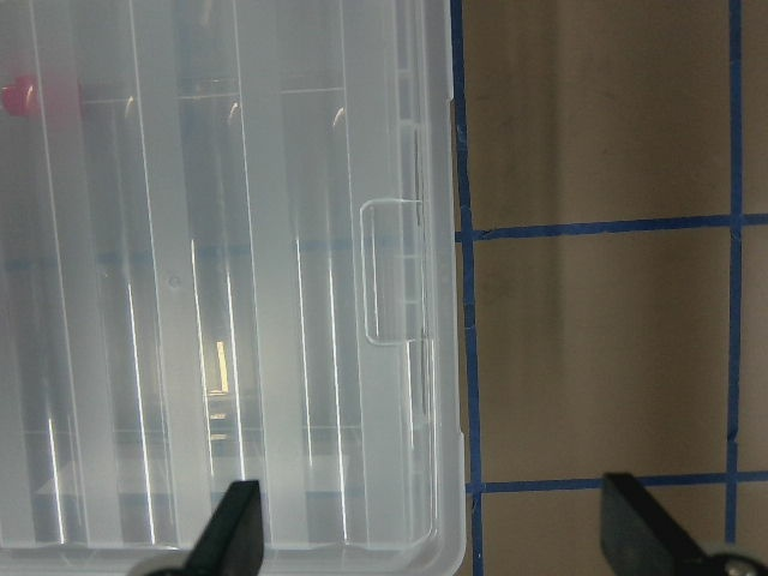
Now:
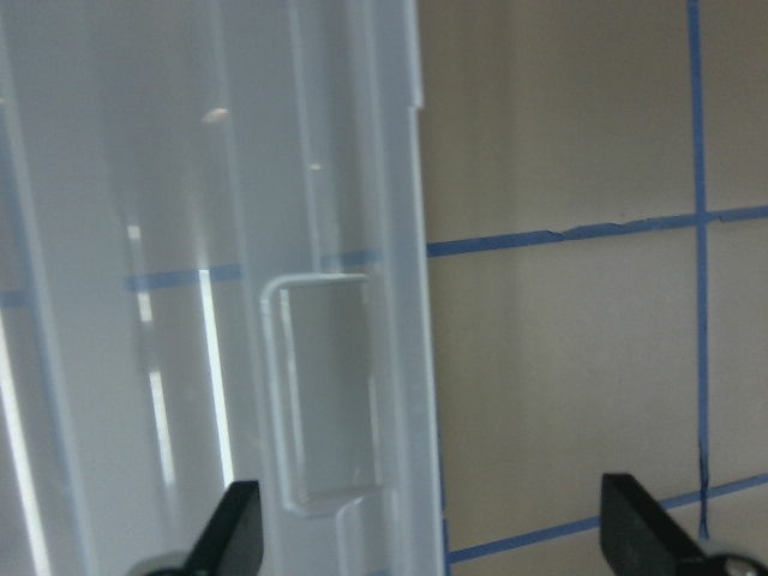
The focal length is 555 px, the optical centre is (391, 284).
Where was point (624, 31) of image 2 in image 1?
out of view
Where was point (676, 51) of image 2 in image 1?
out of view
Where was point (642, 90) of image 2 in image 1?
out of view
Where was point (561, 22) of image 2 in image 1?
out of view
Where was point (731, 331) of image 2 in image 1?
out of view
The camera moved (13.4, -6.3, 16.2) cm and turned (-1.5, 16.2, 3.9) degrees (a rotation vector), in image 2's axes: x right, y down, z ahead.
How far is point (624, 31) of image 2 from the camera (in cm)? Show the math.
Same point in image 1: out of view, so can't triangulate
Depth by eye ≈ 40.8 cm
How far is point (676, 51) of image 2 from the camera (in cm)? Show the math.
Same point in image 1: out of view, so can't triangulate
Depth by eye ≈ 42.0 cm
